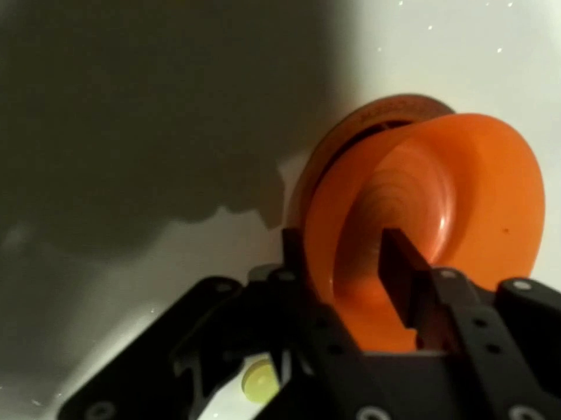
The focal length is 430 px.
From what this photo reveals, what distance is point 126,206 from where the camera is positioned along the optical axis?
0.506ft

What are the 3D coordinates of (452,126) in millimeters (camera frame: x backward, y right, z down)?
(-193, 76, -37)

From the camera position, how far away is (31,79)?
0.13 meters

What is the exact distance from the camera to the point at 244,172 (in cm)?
17.2

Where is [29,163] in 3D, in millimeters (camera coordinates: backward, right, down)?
(-135, -81, -15)

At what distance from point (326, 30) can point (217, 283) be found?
0.354 feet

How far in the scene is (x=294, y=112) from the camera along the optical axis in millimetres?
173

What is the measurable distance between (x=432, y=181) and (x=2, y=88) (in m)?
0.19

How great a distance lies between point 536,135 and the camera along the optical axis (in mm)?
244

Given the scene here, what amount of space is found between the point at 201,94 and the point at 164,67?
0.051ft

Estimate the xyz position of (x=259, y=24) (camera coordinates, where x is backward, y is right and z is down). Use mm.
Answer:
(-153, -8, -66)

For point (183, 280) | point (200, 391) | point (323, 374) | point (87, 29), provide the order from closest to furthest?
point (323, 374), point (200, 391), point (87, 29), point (183, 280)

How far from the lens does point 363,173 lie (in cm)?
18.0

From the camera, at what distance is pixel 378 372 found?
0.09m

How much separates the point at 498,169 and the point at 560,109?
0.231 ft

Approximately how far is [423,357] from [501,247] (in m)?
0.15

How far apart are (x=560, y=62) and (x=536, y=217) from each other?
8.5 centimetres

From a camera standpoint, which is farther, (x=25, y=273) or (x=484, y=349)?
(x=25, y=273)

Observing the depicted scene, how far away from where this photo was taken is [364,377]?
0.08 metres

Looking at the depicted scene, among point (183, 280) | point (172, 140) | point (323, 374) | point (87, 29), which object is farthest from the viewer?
point (183, 280)

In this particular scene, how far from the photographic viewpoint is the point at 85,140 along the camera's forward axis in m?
0.14

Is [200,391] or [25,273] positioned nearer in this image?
[200,391]

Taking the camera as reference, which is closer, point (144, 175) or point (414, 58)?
point (144, 175)
